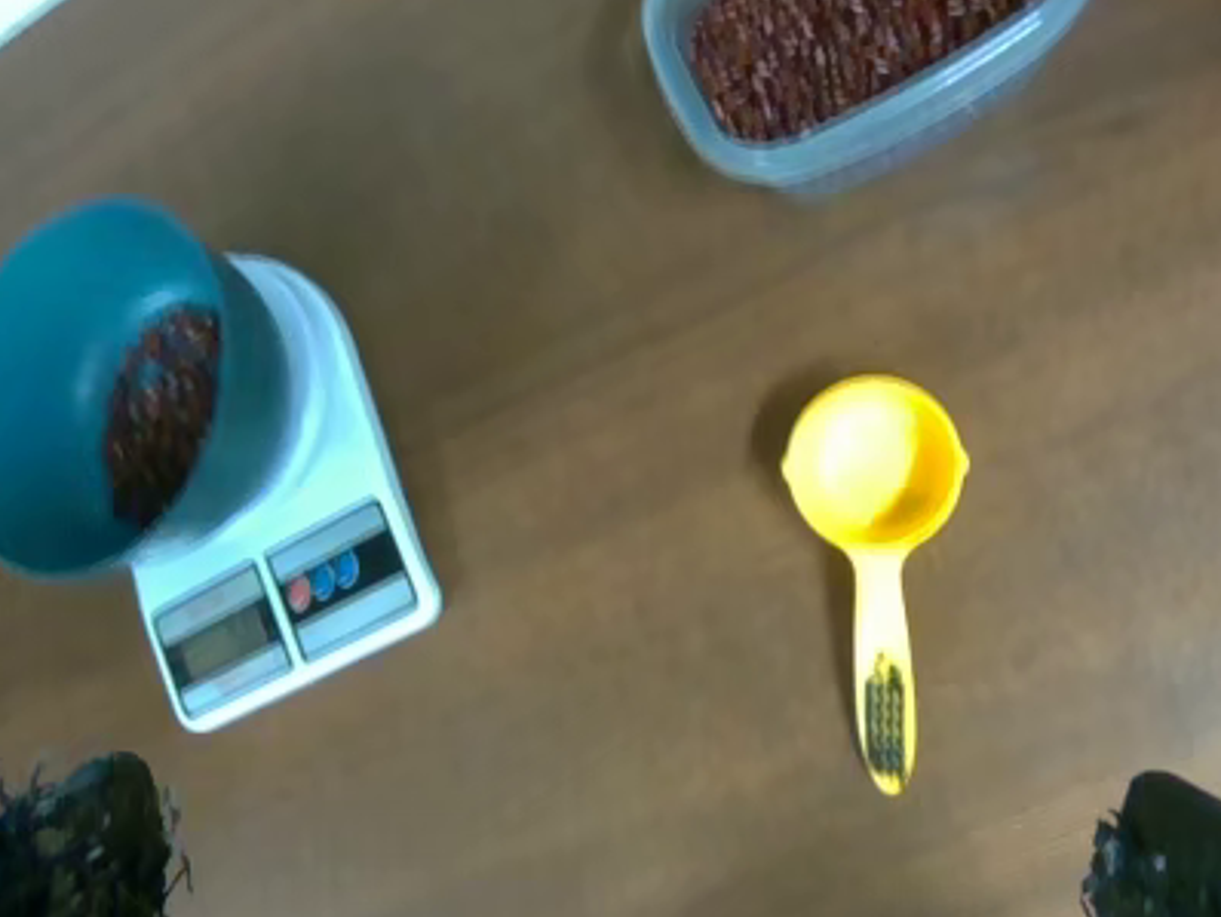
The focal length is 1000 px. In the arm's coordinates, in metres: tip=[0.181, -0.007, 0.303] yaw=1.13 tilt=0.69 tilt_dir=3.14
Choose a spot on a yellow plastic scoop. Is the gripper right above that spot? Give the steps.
Yellow plastic scoop: pixel (875, 464)
Spot straight below the gripper: (918, 682)
Error right in the image: about -0.011 m
Error up in the image: about 0.083 m
Image right, in the arm's axes = (cos(yaw), sin(yaw)) = (cos(1.13), sin(1.13)) = (0.427, 0.904)
Image up, in the arm's axes = (-sin(yaw), cos(yaw)) = (-0.904, 0.427)
Move = error right * image right + error up * image up = -0.011 * (0.427, 0.904) + 0.083 * (-0.904, 0.427) = (-0.080, 0.025) m
Goal = tip + move = (0.181, -0.007) + (-0.080, 0.025) = (0.101, 0.018) m
Distance to move = sqrt((-0.080)^2 + 0.025^2) = 0.084 m
Lined up (within 0.02 m)? 0.084 >= 0.02, so no
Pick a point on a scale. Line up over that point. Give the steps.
Scale: pixel (274, 599)
Spot straight below the gripper: (918, 682)
Error right in the image: about -0.294 m
Error up in the image: about 0.034 m
Image right, in the arm's axes = (cos(yaw), sin(yaw)) = (cos(1.13), sin(1.13)) = (0.427, 0.904)
Image up, in the arm's axes = (-sin(yaw), cos(yaw)) = (-0.904, 0.427)
Move = error right * image right + error up * image up = -0.294 * (0.427, 0.904) + 0.034 * (-0.904, 0.427) = (-0.156, -0.251) m
Goal = tip + move = (0.181, -0.007) + (-0.156, -0.251) = (0.025, -0.258) m
Distance to move = sqrt((-0.156)^2 + (-0.251)^2) = 0.296 m
Lined up before moving (within 0.02 m)? 0.296 >= 0.02, so no
